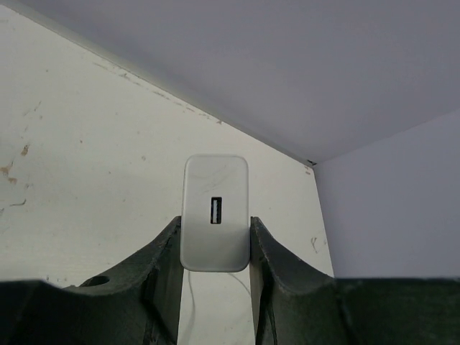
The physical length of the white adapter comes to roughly fifty millimetres.
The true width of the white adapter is twenty-nine millimetres.
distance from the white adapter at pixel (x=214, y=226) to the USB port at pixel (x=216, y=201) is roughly eleven millimetres
